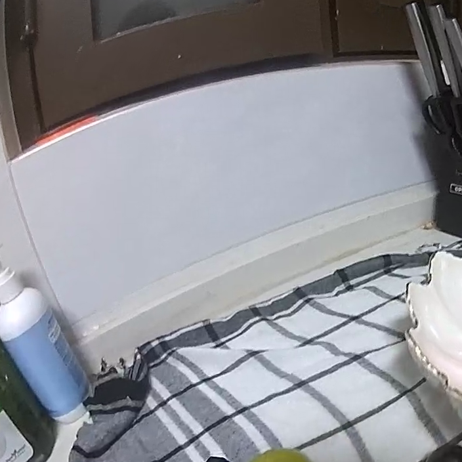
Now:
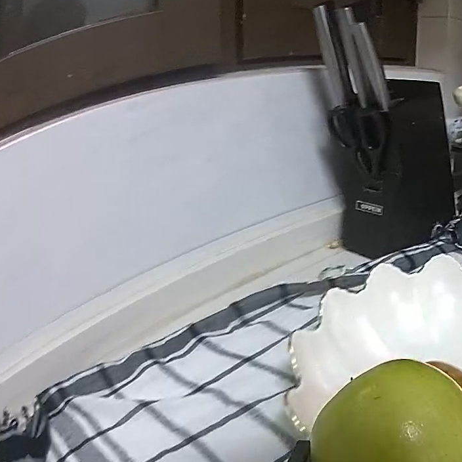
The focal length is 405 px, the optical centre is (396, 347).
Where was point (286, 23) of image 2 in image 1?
[375, 20]
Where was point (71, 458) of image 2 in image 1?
[173, 402]
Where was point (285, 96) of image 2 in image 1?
[380, 86]
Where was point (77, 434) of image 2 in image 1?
[179, 381]
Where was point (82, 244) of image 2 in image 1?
[193, 209]
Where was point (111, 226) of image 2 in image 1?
[221, 194]
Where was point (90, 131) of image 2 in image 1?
[203, 106]
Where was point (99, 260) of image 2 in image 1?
[208, 225]
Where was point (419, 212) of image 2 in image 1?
out of view
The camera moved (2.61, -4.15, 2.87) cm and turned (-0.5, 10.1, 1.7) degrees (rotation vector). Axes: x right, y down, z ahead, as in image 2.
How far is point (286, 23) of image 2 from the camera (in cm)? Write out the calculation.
Match in image 1: (375, 20)
Lens distortion: too large to triangulate
Depth by eye ≈ 39.3 cm
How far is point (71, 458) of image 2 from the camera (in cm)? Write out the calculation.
Match in image 1: (173, 402)
Lens distortion: too large to triangulate
Depth by eye ≈ 25.2 cm
